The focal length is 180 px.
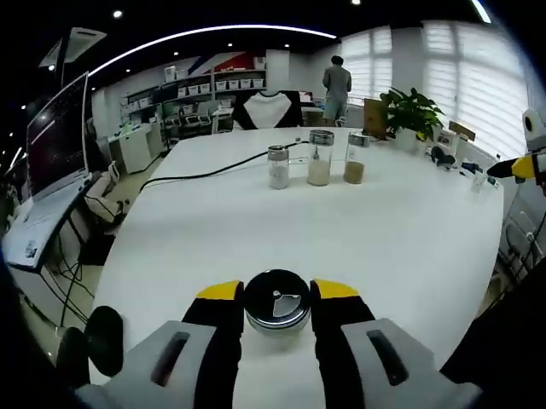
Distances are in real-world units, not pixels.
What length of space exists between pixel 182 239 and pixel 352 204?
32.3 centimetres

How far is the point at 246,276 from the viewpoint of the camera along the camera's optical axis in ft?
0.69

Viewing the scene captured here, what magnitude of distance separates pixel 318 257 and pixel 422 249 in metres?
0.19

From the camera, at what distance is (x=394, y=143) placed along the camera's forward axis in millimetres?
907

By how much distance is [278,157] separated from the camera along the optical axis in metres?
0.36

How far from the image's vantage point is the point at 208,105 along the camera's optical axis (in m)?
3.51

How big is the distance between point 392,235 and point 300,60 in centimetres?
572.5

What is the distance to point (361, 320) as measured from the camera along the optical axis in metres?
0.06

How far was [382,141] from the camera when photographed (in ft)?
3.03

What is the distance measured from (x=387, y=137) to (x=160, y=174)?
1234mm

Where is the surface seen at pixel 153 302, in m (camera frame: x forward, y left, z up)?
(0.159, 0.158, -0.126)

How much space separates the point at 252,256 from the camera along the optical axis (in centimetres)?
23.8

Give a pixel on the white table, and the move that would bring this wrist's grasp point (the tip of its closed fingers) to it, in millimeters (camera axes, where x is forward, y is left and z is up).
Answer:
(341,239), offset (141, -100, -6)

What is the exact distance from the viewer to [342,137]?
88.6 cm

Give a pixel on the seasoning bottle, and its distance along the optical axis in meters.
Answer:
[277, 300], 0.097 meters

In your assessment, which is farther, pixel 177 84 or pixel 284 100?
pixel 177 84

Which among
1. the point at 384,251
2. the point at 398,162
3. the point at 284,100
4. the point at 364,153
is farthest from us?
the point at 284,100

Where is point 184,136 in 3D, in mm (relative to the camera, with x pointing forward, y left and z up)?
(3851, 2370, 1656)

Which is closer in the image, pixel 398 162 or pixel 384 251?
pixel 384 251
